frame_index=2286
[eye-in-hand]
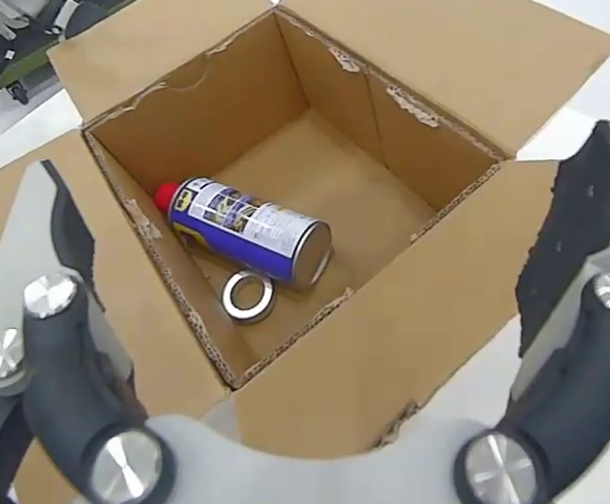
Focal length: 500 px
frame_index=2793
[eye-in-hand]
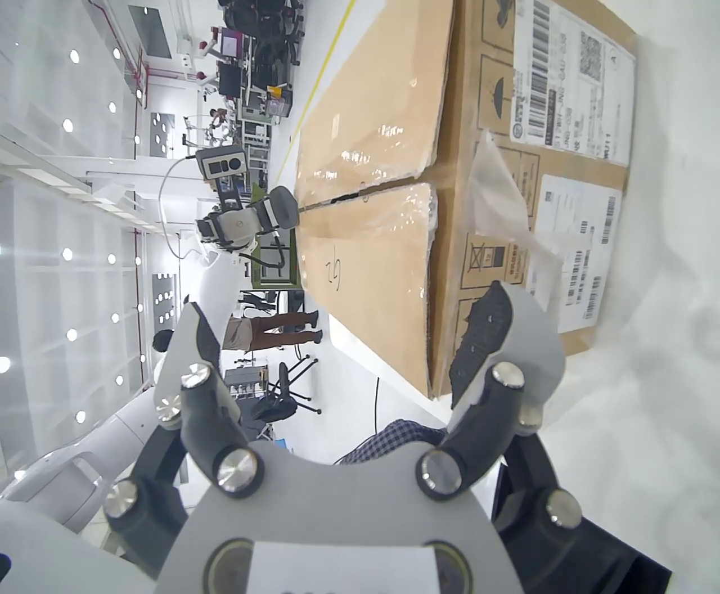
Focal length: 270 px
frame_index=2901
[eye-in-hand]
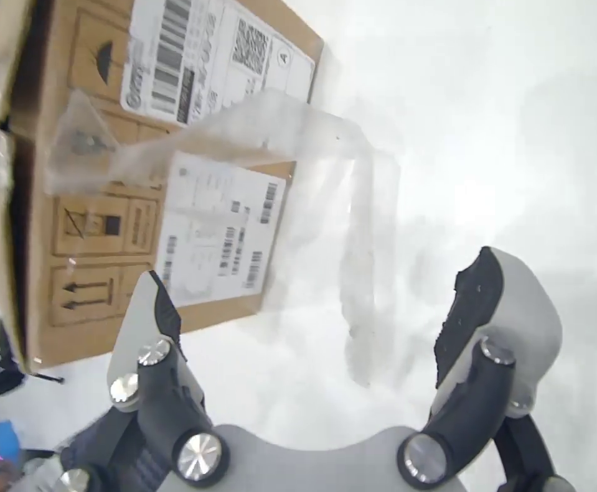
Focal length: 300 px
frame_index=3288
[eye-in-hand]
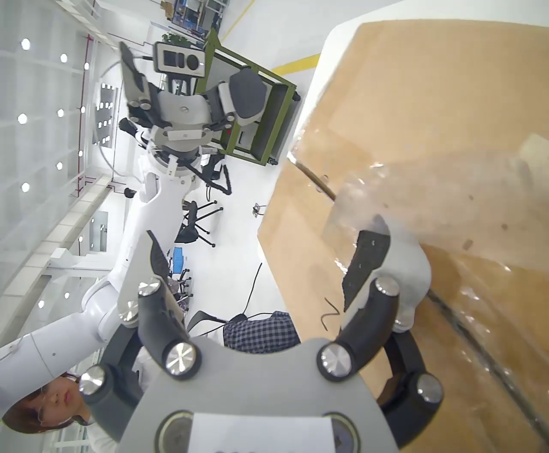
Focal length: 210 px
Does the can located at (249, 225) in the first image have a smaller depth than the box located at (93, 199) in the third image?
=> No
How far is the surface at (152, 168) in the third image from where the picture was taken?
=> ~17.5 centimetres
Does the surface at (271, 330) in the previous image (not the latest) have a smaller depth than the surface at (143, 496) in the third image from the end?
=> No
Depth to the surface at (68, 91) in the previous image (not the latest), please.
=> ~13.6 centimetres
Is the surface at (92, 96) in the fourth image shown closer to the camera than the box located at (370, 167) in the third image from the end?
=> No
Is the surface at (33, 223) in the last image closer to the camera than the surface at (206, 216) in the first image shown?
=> No
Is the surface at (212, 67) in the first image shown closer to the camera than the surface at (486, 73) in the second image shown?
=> No
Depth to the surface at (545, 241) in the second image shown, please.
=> ~16.4 centimetres
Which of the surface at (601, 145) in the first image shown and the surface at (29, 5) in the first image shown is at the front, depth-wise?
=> The surface at (601, 145) in the first image shown
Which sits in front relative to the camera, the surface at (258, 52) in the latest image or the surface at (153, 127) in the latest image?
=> The surface at (153, 127) in the latest image
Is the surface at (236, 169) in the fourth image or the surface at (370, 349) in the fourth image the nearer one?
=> The surface at (370, 349) in the fourth image
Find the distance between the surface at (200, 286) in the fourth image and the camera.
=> ~324.5 centimetres
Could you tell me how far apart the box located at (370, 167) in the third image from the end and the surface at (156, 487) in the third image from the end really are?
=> ~19.3 centimetres
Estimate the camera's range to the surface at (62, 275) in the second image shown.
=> ~419.0 centimetres
